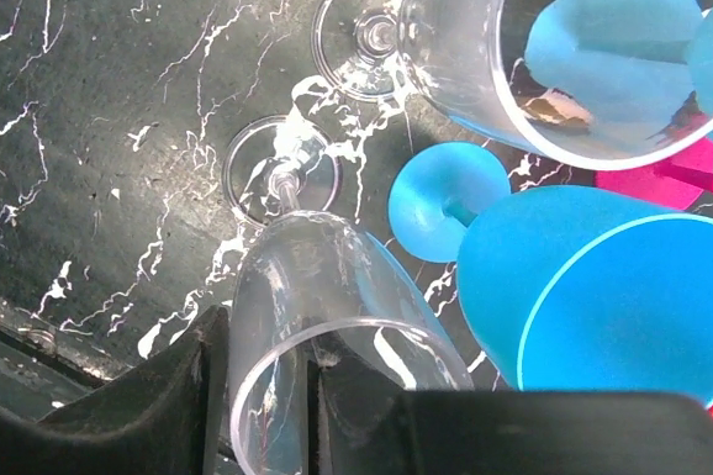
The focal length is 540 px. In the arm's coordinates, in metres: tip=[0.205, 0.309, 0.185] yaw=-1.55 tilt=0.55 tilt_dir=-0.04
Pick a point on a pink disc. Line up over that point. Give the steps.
Pink disc: pixel (642, 184)
Going straight down, the gripper lands at: (260, 192)
Error right in the picture ≈ 0.232 m
Error up in the picture ≈ 0.002 m
Picture right, in the arm's axes = (cos(yaw), sin(yaw)) = (cos(-1.55), sin(-1.55)) = (0.021, -1.000)
Picture up, in the arm's axes = (-sin(yaw), cos(yaw)) = (1.000, 0.021)
Move = error right · picture right + error up · picture up = 0.232 · (0.021, -1.000) + 0.002 · (1.000, 0.021) = (0.007, -0.232) m
Goal = tip + move = (0.205, 0.309) + (0.007, -0.232) = (0.212, 0.077) m
Distance to move = √(0.007² + (-0.232)²) = 0.232 m
Lined up to begin with (within 0.02 m)? 0.232 ≥ 0.02, so no
